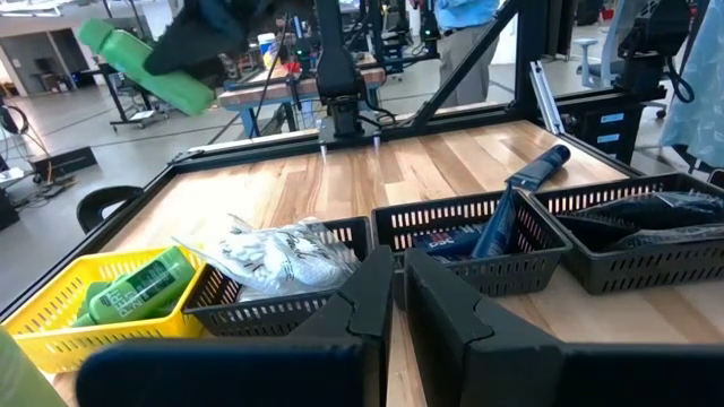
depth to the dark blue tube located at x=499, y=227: 33.0 cm
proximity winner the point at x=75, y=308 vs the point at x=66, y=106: the point at x=75, y=308
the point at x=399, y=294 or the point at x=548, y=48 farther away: the point at x=548, y=48
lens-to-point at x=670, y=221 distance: 30.2 cm
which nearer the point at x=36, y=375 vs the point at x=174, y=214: the point at x=36, y=375
